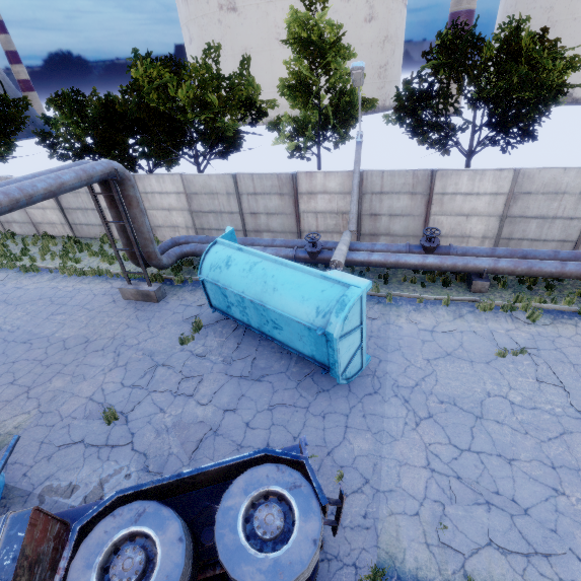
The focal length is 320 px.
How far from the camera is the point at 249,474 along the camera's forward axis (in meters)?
4.13

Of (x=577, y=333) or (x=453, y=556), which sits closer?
(x=453, y=556)

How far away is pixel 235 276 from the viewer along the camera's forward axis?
974 centimetres

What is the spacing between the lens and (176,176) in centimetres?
1640

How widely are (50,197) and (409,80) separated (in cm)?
1534

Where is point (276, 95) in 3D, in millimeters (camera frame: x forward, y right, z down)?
(69853, -2878, -41106)

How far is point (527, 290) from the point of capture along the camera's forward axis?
11.8m

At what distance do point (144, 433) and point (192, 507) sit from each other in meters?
4.32

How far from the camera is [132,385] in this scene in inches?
373

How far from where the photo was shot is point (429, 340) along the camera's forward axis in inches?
395

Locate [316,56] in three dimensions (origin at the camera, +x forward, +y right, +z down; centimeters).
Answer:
(1695, 138, -1200)

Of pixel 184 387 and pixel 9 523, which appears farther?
pixel 184 387

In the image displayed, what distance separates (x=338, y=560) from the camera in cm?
552

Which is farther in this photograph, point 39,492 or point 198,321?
point 198,321

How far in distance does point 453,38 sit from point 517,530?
1841 centimetres

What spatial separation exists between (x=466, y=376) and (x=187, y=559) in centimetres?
790

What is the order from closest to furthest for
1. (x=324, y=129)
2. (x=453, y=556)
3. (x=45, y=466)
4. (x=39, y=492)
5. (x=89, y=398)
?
(x=453, y=556)
(x=39, y=492)
(x=45, y=466)
(x=89, y=398)
(x=324, y=129)

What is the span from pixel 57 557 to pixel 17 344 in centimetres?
1035

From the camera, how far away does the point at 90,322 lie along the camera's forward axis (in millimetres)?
12468

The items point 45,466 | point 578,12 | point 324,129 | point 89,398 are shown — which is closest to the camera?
point 45,466

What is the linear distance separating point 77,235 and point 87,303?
917 cm

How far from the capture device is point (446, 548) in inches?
217

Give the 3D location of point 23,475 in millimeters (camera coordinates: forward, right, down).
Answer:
(7425, -6072, 4216)
